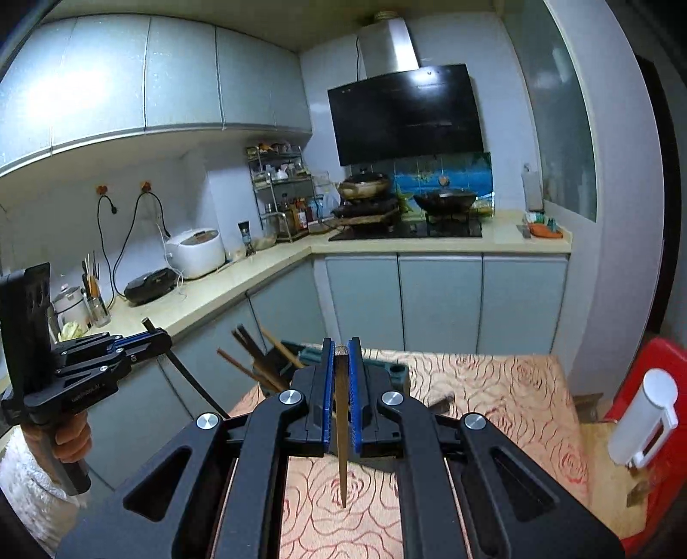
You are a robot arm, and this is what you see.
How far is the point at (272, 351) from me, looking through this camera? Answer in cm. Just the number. 38.7
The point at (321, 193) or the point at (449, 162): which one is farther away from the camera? point at (321, 193)
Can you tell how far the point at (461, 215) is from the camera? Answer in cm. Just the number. 117.4
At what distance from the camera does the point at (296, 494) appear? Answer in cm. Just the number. 28.6
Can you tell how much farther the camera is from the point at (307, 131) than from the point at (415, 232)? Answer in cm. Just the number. 38.4
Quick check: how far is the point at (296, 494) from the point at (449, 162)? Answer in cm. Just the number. 157.8
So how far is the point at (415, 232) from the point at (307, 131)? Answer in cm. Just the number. 103.0
